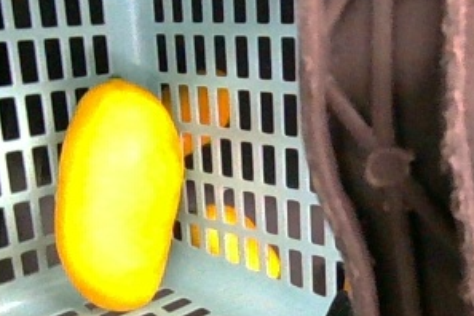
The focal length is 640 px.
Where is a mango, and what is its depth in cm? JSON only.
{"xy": [118, 192], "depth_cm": 30.0}
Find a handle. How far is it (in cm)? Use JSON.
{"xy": [387, 152], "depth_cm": 6.9}
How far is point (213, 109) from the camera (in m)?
0.315
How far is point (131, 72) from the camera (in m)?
0.339
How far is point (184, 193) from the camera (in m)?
0.347
